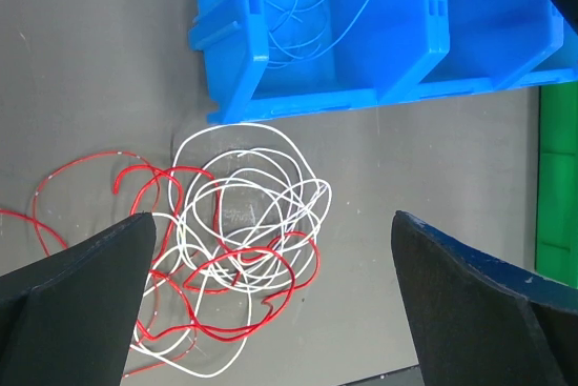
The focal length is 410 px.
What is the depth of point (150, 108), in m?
0.315
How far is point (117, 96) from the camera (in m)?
0.303
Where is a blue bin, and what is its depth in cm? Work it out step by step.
Position in the image: (395, 42)
Edges: (195, 19), (445, 14)
Span in the image = √((445 - 195)² + (19 - 14)²) = 250 px
Physical span ≈ 18.1 cm
Distance from the camera = focal length · physical span / span in the image = 410 · 18.1 / 250 = 29.7 cm
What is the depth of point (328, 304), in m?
0.409
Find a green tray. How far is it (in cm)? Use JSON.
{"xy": [566, 255], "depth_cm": 52.8}
